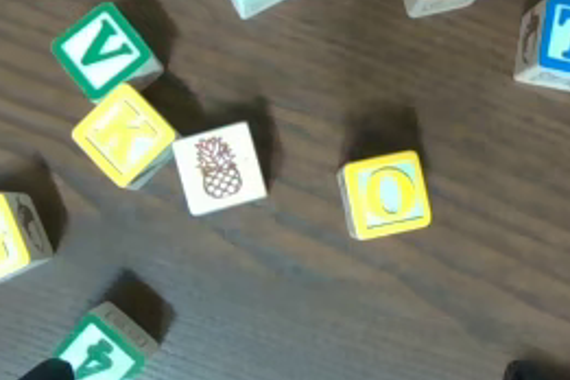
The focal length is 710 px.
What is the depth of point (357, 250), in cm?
30.2
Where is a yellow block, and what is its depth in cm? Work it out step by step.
Pixel: (123, 136)
Edge pixels: (96, 107), (154, 165)
Size in the image = √((154 − 96)² + (165 − 107)²) = 82 px
Physical size ≈ 3.2 cm
Distance = focal length × physical size ÷ size in the image = 710 × 3.2 ÷ 82 = 27.7 cm
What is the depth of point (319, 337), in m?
0.298
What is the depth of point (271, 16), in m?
0.311
